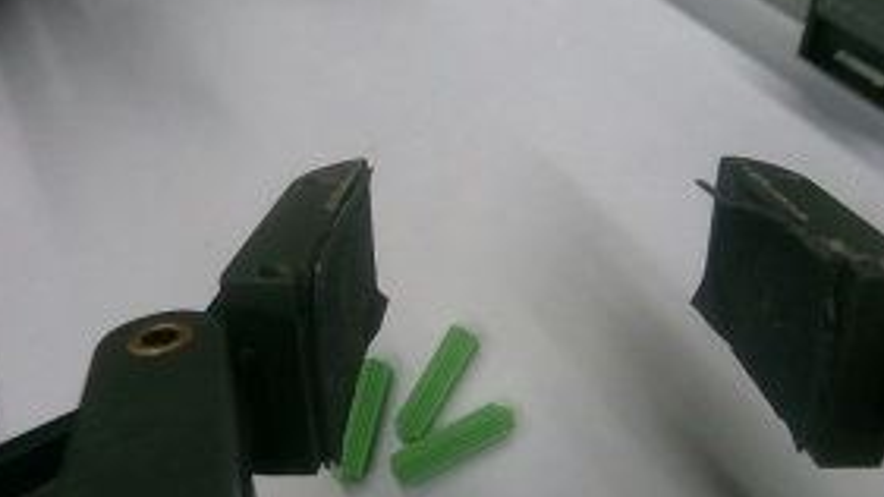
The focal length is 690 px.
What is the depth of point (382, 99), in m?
0.189
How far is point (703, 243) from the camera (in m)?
0.143
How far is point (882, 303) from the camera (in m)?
0.073
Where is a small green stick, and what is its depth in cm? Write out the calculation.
Location: (482, 429)
Opposite edges: (394, 473), (510, 415)
Span in pixels = √((510 − 394)² + (473 − 415)²) = 130 px
True span ≈ 2.5 cm
Distance from the camera = focal length × true span ÷ span in pixels = 690 × 2.5 ÷ 130 = 13.3 cm
